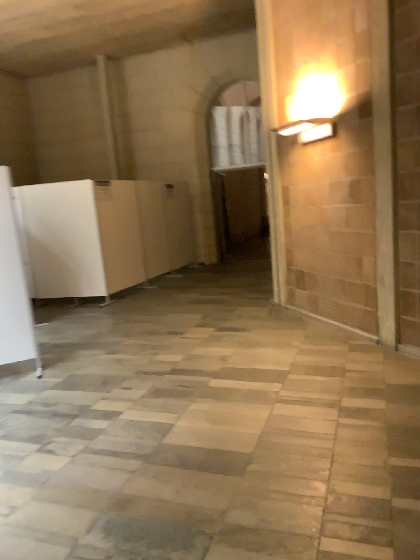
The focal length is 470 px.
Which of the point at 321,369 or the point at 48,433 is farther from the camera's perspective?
the point at 321,369

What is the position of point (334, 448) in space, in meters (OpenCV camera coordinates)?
(0.72, 0.99, 2.71)

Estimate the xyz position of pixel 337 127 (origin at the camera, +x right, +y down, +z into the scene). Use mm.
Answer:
(1215, -1460, 4484)

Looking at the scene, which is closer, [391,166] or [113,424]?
[113,424]

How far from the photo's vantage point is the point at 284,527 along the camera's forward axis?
2117 millimetres

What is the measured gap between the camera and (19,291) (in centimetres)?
431

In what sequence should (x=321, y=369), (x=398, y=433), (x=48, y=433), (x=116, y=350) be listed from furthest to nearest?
(x=116, y=350), (x=321, y=369), (x=48, y=433), (x=398, y=433)

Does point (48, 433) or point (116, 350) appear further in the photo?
point (116, 350)

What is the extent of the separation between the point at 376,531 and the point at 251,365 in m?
2.13

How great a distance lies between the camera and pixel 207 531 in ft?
6.97

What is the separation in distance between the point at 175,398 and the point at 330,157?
280cm

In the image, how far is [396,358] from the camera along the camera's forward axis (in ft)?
13.4

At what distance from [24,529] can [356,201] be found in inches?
145

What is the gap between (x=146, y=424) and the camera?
318cm

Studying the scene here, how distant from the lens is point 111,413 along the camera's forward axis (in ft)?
11.1

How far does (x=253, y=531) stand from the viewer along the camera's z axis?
211 cm

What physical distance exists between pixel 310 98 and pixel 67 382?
358cm

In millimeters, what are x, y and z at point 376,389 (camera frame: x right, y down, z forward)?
(1233, 828, 3467)

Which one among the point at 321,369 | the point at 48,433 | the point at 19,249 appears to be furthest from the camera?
the point at 19,249

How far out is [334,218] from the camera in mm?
4727

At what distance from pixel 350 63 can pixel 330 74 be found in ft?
0.83

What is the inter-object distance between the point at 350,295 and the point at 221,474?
2.69 metres

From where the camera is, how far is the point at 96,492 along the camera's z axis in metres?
2.47
